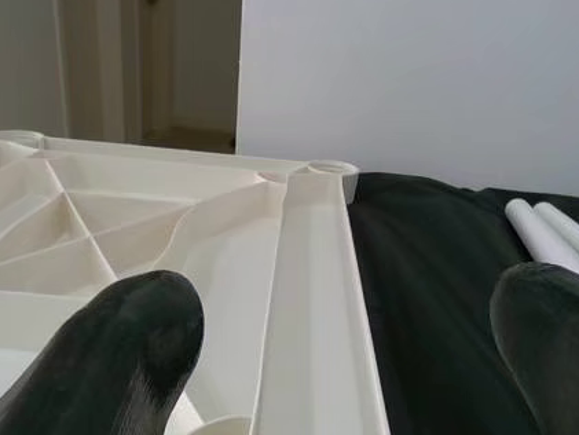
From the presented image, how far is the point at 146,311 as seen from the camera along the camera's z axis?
79mm

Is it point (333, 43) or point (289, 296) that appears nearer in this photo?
point (289, 296)

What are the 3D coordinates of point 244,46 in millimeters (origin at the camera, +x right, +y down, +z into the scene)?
(-51, -191, 646)

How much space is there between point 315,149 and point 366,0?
0.568 ft

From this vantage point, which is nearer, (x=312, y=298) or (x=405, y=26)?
(x=312, y=298)

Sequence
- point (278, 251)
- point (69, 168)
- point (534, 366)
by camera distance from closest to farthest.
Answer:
point (534, 366) < point (278, 251) < point (69, 168)

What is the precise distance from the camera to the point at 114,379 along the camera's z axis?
0.216 feet

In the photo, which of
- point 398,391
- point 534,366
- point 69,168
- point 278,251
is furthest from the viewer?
point 69,168

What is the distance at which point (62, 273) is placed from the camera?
1.133ft

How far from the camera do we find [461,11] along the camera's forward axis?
0.629m

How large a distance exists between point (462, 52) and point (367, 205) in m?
0.210

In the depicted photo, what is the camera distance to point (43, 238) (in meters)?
0.393

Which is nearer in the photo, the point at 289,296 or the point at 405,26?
the point at 289,296

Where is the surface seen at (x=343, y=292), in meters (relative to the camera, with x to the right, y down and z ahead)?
(0.032, 0.046, 0.336)

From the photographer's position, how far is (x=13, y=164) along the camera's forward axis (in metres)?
0.514

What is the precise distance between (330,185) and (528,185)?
0.288 meters

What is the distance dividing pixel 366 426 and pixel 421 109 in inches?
20.04

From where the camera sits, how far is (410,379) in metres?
0.298

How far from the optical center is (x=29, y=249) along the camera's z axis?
374 mm

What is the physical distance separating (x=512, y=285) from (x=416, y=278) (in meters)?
0.335

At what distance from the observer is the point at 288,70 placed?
25.80 inches

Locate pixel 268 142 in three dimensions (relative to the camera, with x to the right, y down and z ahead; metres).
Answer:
(-0.024, -0.089, 0.685)

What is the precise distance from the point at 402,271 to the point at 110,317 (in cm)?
37.5
